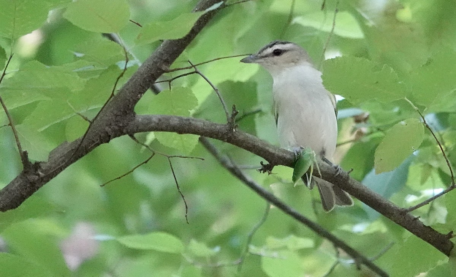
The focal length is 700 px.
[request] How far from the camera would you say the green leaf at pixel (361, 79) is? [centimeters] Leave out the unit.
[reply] 39.8
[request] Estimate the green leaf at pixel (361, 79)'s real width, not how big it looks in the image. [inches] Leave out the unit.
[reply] 1.0
